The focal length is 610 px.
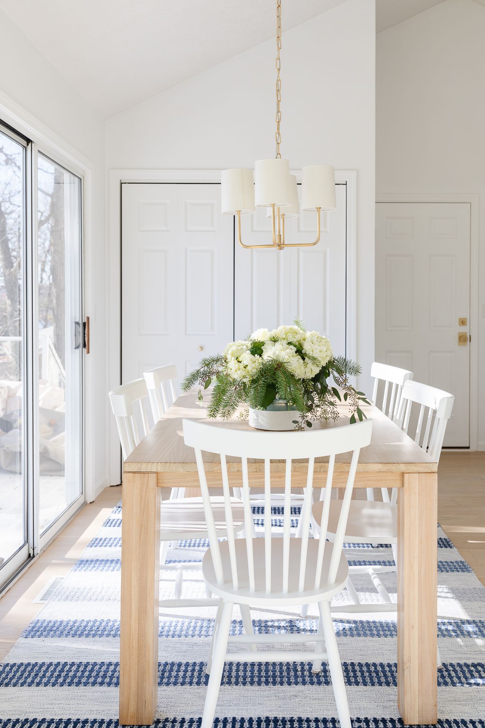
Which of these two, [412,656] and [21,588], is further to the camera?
[21,588]

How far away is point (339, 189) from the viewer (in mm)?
4074

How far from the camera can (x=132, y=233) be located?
4.14 meters

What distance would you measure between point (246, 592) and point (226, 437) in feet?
1.35

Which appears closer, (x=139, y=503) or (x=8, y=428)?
(x=139, y=503)

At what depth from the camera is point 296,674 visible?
1.98 meters

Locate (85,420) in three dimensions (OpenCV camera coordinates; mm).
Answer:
(-985, 351, 3824)

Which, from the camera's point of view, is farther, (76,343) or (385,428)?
(76,343)

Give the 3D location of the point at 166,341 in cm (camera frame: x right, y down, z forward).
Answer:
(-52, -16, 420)

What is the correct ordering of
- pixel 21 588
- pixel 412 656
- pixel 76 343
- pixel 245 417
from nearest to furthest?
1. pixel 412 656
2. pixel 245 417
3. pixel 21 588
4. pixel 76 343

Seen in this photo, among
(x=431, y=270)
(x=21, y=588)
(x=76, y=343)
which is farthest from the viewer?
(x=431, y=270)

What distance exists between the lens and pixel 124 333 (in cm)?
419

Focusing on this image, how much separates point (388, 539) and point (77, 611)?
1246mm

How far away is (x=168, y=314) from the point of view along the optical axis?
4.20m

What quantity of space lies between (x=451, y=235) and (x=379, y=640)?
3.88 m

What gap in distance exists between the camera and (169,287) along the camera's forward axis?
165 inches

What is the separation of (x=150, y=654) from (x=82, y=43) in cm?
280

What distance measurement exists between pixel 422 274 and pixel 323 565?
13.1 ft

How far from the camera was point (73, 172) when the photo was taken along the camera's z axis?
3.58 meters

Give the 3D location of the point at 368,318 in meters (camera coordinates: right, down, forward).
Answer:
(0.86, -0.31, 4.13)

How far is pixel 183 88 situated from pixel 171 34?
0.67 m

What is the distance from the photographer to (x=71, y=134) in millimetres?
3350

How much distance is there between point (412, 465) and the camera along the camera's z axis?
167cm
